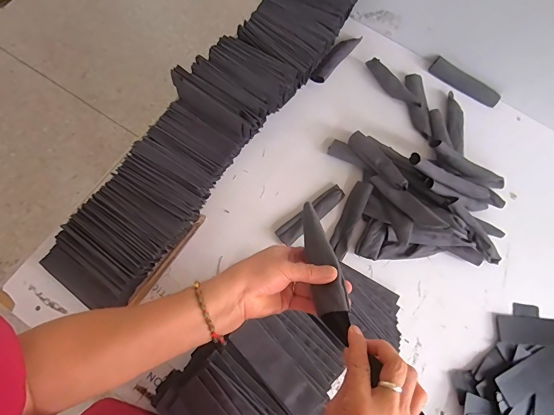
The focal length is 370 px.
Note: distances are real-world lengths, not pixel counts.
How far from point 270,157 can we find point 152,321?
1.406 feet

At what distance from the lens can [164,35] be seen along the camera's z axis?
1772 millimetres

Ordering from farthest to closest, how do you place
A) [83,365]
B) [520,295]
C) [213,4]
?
1. [213,4]
2. [520,295]
3. [83,365]

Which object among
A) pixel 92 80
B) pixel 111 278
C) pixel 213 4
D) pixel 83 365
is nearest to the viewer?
pixel 83 365

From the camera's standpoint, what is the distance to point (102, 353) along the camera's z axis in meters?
0.347

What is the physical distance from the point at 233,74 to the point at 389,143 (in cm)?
32.9

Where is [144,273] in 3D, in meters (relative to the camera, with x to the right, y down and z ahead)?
(-0.224, 0.112, 0.620)

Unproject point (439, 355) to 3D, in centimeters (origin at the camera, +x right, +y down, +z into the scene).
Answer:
(27.3, 24.9, 61.8)

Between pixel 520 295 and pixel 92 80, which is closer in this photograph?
pixel 520 295

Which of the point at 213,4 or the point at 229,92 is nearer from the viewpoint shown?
the point at 229,92

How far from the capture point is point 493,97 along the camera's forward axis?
76.3cm

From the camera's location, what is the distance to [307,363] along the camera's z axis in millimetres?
531

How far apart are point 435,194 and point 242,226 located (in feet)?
1.130

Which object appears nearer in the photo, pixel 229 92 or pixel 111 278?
pixel 111 278

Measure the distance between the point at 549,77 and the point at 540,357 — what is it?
53.6 cm

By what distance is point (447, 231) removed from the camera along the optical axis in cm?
61.9

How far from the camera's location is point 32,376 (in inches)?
12.87

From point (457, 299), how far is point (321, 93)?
1.545ft

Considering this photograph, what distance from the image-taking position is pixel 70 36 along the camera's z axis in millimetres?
1784

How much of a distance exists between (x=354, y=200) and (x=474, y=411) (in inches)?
15.17

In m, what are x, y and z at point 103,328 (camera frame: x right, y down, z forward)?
(-0.164, 0.114, 0.348)

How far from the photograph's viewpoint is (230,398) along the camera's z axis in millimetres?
486

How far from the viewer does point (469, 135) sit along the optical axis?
75.6 centimetres
